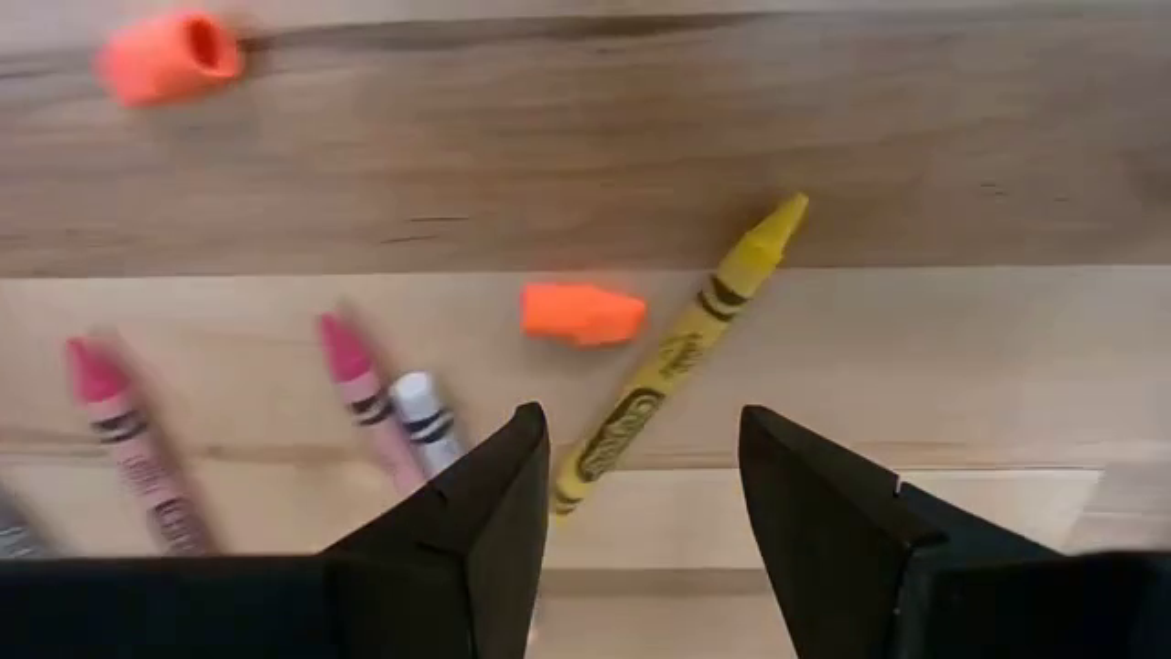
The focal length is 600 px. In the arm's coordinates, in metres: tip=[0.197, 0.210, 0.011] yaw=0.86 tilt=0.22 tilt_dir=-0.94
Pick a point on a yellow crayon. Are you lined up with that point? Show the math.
Yellow crayon: at (674, 359)
Spot straight below the gripper: (652, 374)
Gap right in the picture ≈ 0.005 m
Gap up in the picture ≈ 0.004 m
Picture right, in the arm's axes = (cos(yaw), sin(yaw)) = (cos(0.86), sin(0.86)) = (0.652, 0.758)
Picture up, in the arm's axes = (-sin(yaw), cos(yaw)) = (-0.758, 0.652)
Move = gap right × picture right + gap up × picture up = 0.005 × (0.652, 0.758) + 0.004 × (-0.758, 0.652) = (0.000, 0.006) m
Target = tip + move = (0.197, 0.210) + (0.000, 0.006) = (0.197, 0.216) m
Distance to move = √(0.000² + 0.006²) = 0.006 m
Lined up (within 0.02 m)? 0.006 < 0.02, so yes
